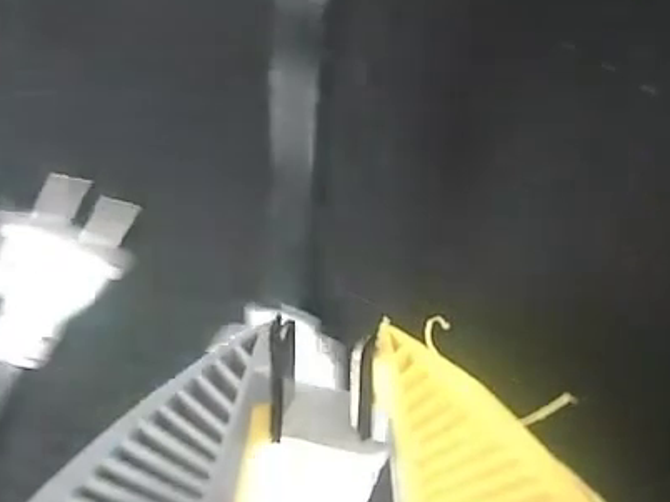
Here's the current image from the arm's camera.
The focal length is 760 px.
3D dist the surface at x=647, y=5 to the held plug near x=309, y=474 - 128 mm
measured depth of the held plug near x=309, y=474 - 170 mm
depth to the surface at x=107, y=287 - 189 mm
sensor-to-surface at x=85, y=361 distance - 197 mm
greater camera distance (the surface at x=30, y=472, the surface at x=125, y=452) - the surface at x=30, y=472
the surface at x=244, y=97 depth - 172 mm
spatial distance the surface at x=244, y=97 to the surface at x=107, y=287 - 58 mm
